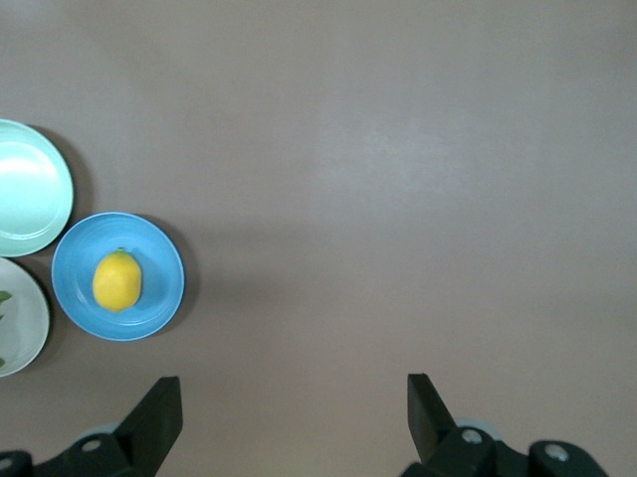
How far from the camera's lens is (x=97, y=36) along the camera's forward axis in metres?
0.553

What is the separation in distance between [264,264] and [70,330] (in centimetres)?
33.1

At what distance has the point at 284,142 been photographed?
573 millimetres

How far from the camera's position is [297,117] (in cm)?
56.8

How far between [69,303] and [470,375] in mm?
639

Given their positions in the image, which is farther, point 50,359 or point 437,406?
point 50,359

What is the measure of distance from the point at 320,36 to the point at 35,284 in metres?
0.569

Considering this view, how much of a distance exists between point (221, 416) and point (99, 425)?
0.204 metres

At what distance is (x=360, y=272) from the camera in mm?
598

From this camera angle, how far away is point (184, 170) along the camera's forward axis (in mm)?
578

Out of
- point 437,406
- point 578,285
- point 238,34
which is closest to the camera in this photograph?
point 437,406

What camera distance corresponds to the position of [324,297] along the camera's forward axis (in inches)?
23.75

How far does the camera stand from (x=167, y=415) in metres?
0.135

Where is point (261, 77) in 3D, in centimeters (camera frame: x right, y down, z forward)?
(-8.7, -23.9, 56.1)

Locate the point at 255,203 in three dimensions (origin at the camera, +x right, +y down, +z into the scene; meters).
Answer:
(-0.099, -0.056, 0.585)

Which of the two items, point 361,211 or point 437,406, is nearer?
point 437,406

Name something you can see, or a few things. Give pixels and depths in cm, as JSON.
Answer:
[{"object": "yellow-orange lemon", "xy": [117, 280], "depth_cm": 53.6}, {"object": "blue plate", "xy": [161, 260], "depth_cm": 58.5}, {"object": "pale mint-green plate", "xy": [30, 189], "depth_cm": 57.4}]

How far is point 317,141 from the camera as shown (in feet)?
1.879
